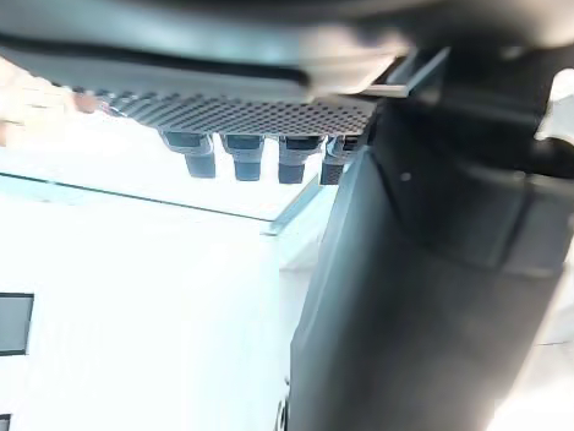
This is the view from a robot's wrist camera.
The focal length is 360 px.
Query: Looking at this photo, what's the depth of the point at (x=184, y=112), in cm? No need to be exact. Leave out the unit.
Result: 8
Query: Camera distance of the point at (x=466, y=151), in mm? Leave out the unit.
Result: 47
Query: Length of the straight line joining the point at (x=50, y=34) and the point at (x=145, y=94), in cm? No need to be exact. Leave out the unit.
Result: 2
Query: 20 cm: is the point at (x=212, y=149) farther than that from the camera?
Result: No
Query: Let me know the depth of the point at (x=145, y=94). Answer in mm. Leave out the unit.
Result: 64
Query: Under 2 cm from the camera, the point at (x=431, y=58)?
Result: No
